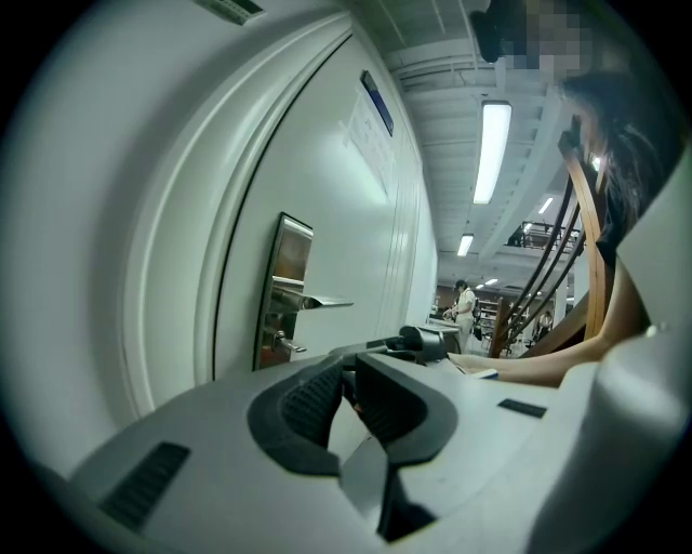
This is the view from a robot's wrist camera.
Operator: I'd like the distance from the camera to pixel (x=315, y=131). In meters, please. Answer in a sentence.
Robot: The photo places pixel (x=315, y=131) at a depth of 0.254 m.
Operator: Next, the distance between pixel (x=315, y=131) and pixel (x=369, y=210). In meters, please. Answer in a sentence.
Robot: The Euclidean distance from pixel (x=315, y=131) to pixel (x=369, y=210) measures 0.263 m.
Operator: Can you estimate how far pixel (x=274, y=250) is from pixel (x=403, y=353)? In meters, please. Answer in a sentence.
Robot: Pixel (x=403, y=353) and pixel (x=274, y=250) are 0.222 m apart.
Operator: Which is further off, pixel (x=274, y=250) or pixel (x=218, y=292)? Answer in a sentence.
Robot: In terms of distance to the camera, between pixel (x=274, y=250) and pixel (x=218, y=292) the larger belongs to pixel (x=274, y=250).
